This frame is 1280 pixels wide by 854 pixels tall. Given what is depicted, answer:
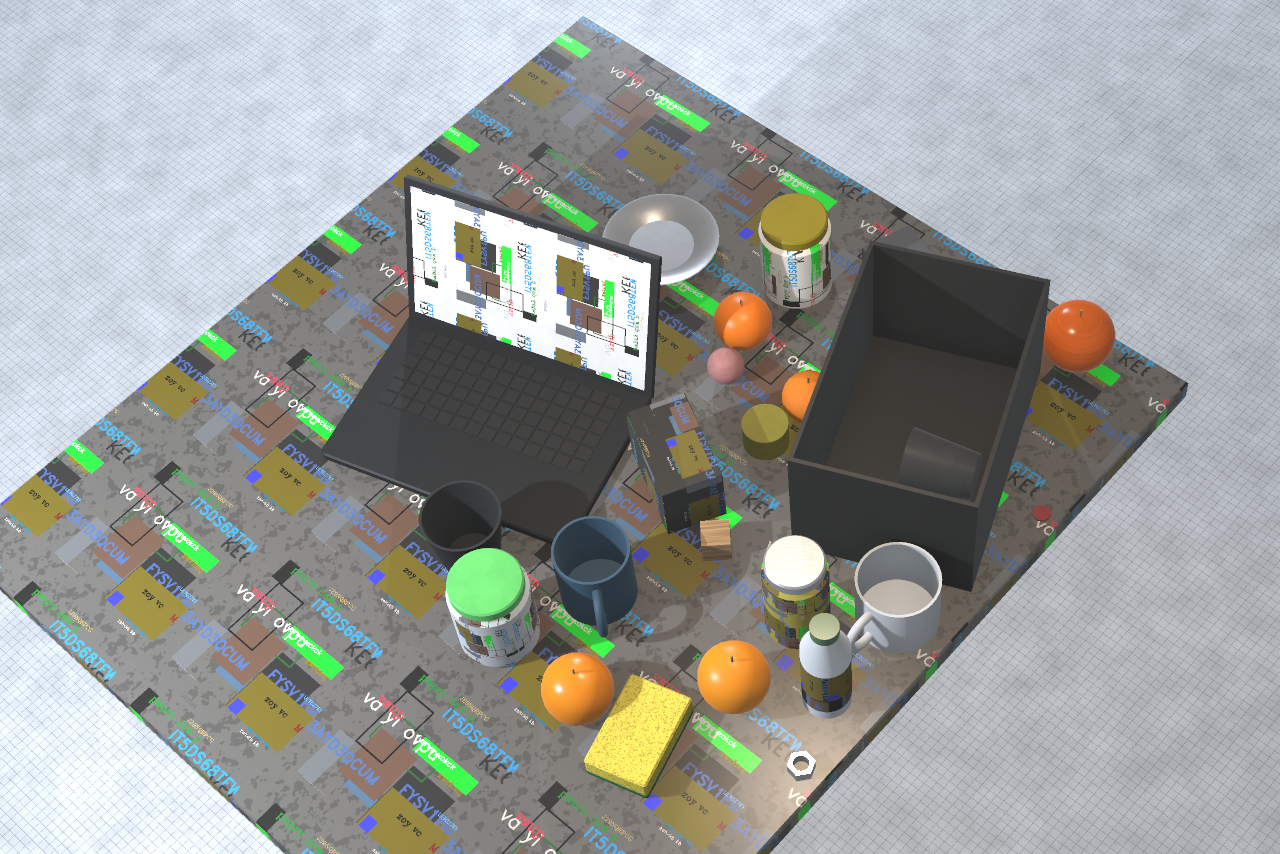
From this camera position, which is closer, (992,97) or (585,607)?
(585,607)

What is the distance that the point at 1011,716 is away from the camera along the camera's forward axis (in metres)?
2.828

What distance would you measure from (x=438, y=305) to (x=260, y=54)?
1355 mm

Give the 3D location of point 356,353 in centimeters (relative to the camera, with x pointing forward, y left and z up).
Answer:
(249.8, 33.6, 8.7)

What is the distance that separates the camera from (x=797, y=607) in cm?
214.3

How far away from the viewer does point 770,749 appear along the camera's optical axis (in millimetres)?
2162

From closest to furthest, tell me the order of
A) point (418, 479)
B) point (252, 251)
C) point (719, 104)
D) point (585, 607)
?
point (585, 607) < point (418, 479) < point (719, 104) < point (252, 251)

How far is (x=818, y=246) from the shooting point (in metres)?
2.392

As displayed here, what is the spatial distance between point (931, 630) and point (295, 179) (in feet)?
5.504

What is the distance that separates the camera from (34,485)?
2.432m

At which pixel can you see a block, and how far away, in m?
[716, 540], 2.271 m

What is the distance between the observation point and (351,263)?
2576mm

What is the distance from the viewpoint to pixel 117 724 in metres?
2.944

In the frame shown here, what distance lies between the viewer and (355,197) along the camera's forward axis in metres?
3.454

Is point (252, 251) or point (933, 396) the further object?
point (252, 251)

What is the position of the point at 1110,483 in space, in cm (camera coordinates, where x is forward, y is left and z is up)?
(301.8, -67.5, -8.1)

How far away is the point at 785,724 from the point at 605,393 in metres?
0.462

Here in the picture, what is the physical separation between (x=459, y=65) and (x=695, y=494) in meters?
1.543

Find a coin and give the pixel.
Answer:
(1041,513)
